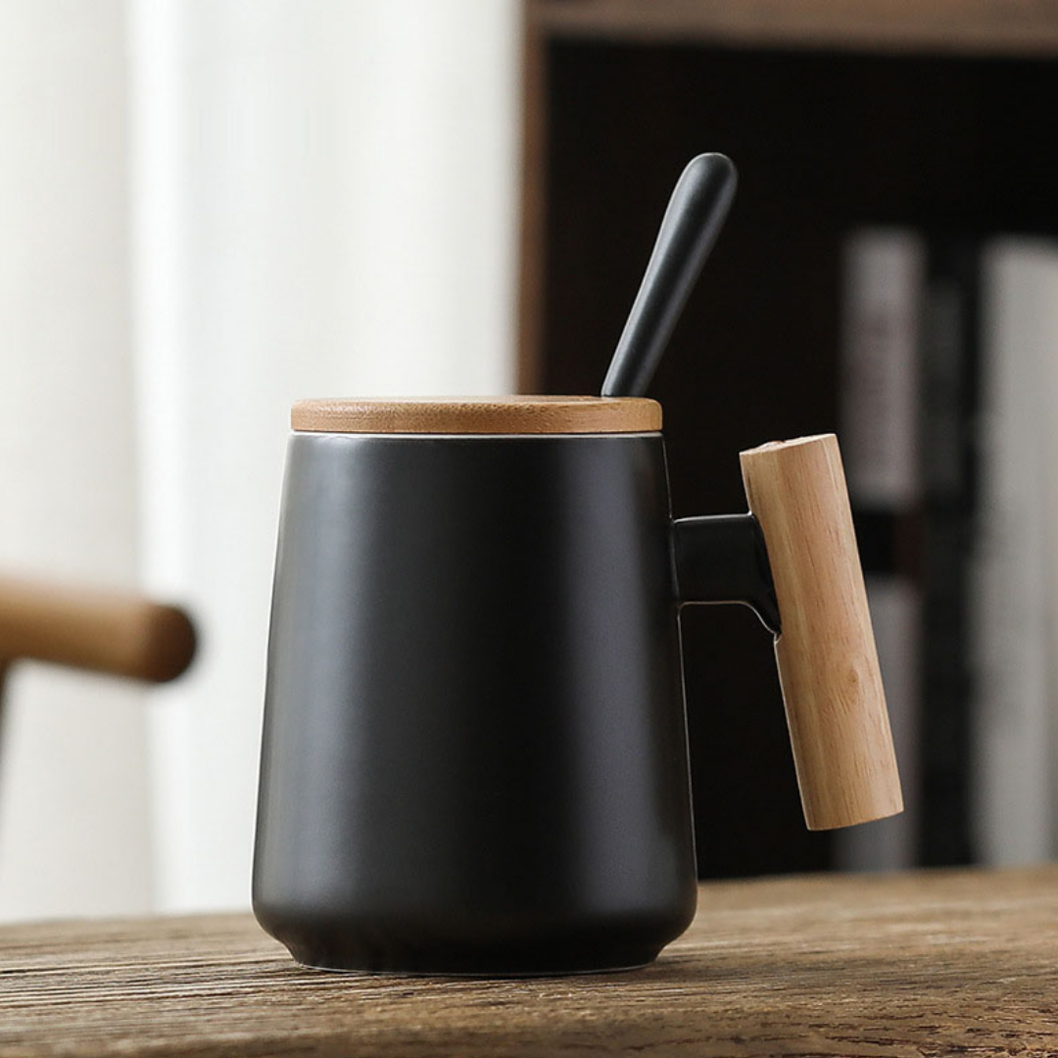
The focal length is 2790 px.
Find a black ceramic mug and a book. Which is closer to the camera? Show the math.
Black ceramic mug: at (524, 684), depth ≈ 56.2 cm
Book: at (887, 499), depth ≈ 114.3 cm
Depths: 56.2 < 114.3
Closer: black ceramic mug
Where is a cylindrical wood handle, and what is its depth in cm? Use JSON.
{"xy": [823, 634], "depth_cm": 58.1}
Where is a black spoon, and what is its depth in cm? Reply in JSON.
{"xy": [672, 271], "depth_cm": 58.6}
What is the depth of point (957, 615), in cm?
114.5
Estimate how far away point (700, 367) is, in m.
1.12
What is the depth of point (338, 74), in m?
1.13
